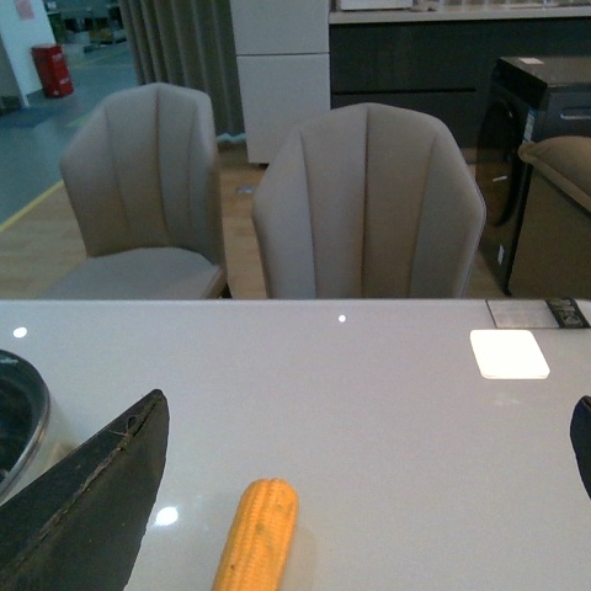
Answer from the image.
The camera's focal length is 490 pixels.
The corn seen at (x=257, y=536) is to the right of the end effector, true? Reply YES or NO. NO.
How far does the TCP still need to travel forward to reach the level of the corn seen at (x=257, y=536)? Looks like 0.160 meters.
